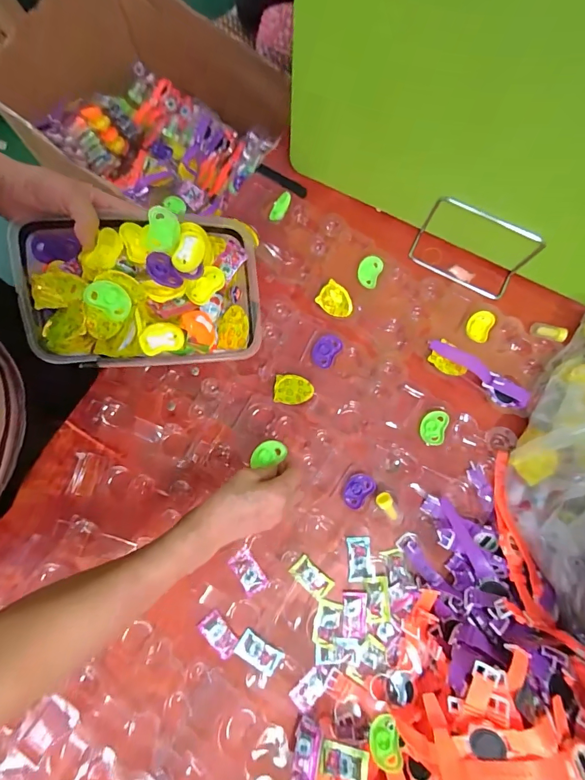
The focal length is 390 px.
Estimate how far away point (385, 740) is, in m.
0.42
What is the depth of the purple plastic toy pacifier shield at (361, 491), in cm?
51.3
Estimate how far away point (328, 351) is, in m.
0.54
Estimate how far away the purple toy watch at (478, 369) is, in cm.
53.3
